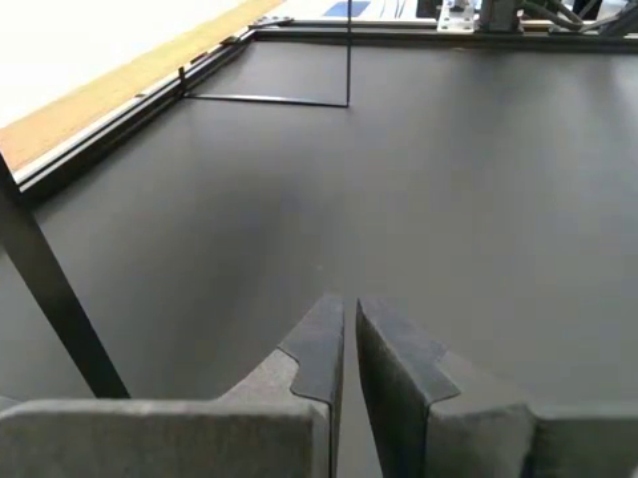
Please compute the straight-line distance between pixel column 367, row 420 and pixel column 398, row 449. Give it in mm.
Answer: 131
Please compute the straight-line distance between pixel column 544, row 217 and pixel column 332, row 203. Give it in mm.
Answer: 150
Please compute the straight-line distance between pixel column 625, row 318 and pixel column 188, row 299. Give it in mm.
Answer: 245
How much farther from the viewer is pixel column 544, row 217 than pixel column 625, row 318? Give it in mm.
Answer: 71
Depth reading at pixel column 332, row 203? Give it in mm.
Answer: 329
